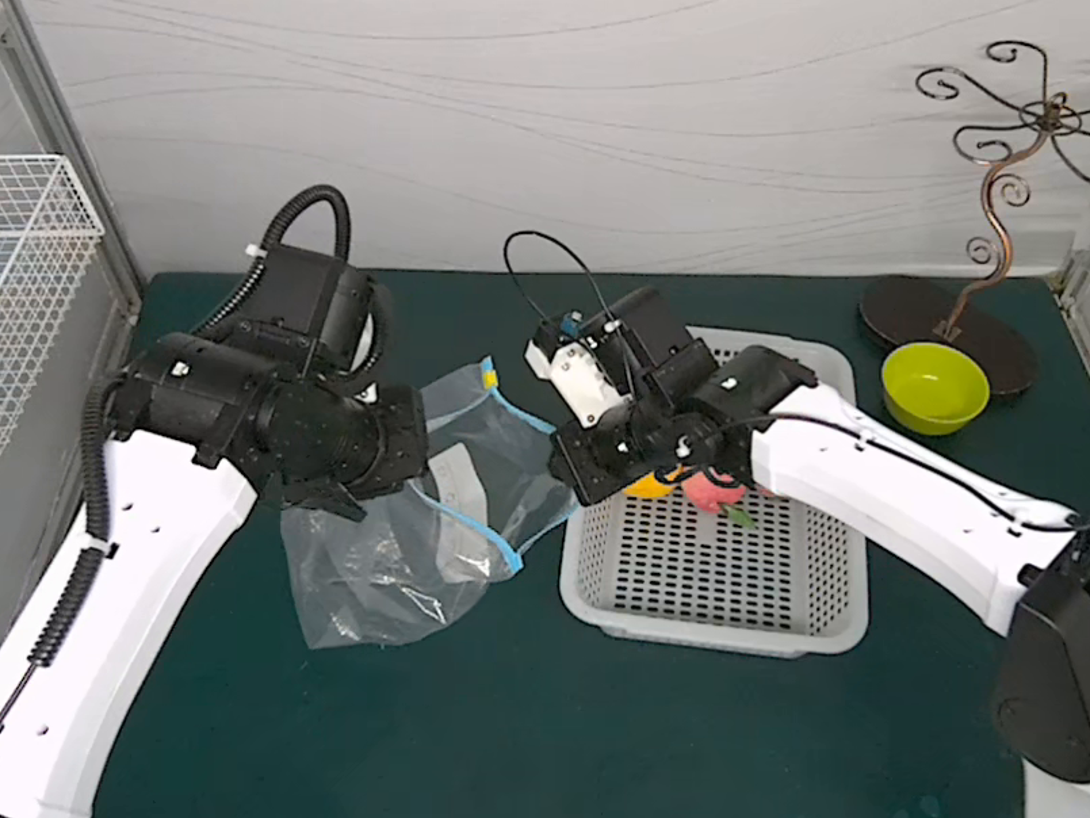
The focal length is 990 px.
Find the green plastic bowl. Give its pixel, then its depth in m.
(934, 389), 1.118 m
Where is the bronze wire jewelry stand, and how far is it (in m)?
(898, 313), 1.191 m
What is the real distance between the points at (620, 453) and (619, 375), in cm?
7.6
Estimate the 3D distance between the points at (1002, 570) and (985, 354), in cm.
66.6
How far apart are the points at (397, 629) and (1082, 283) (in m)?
0.94
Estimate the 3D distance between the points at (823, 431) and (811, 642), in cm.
31.2
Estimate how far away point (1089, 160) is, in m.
0.87
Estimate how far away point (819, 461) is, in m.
0.58
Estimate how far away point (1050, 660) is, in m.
0.48
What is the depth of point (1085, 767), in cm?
50.7
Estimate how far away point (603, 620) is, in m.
0.84
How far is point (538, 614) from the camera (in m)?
0.84
